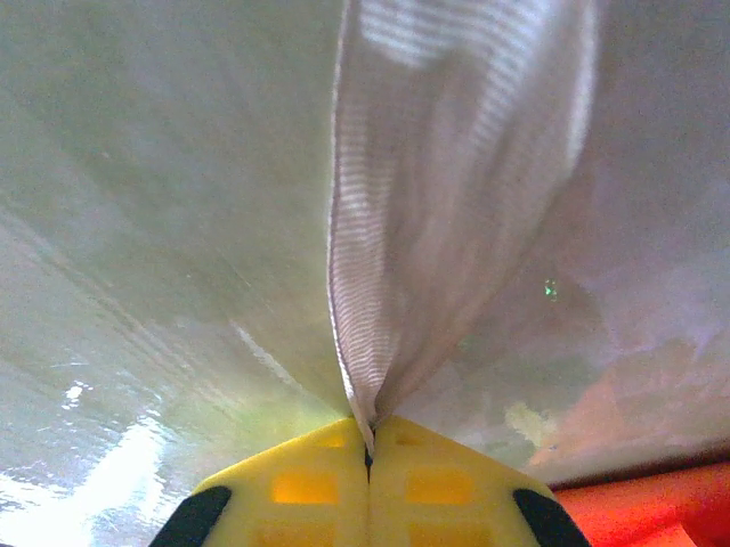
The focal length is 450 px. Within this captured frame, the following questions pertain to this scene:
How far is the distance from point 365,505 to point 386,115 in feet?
0.163

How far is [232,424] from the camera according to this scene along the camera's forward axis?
84mm

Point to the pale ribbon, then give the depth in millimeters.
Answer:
(457, 172), 50 millimeters

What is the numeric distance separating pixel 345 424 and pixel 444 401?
20 mm

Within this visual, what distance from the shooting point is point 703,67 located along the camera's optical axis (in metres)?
0.041

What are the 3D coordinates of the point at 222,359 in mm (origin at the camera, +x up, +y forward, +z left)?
(-13, 68, 22)

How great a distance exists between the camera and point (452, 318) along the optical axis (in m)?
0.067

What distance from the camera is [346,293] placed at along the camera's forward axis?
6.1 centimetres

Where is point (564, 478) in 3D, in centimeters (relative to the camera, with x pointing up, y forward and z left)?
(-5.9, 12.8, -5.7)

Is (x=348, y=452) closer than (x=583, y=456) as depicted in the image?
Yes

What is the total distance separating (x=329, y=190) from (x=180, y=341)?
0.033 meters

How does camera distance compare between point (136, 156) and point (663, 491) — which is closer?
point (136, 156)

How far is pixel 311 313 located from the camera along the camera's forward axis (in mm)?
62

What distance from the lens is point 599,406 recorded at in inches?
3.69

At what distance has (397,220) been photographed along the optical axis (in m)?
0.054

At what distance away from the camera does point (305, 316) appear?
0.205 ft

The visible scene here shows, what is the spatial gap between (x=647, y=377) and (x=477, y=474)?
4.3 cm

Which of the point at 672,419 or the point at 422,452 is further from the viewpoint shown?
the point at 672,419
